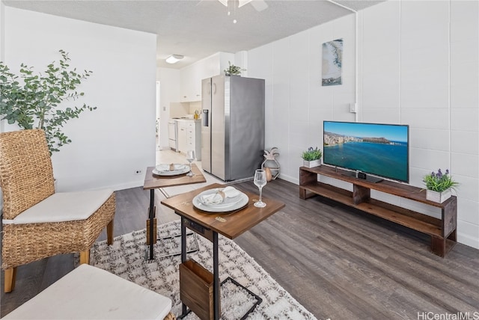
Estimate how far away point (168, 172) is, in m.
2.168
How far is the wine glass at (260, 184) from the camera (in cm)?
161.2
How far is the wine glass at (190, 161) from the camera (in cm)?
232.0
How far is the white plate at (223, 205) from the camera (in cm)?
145.6
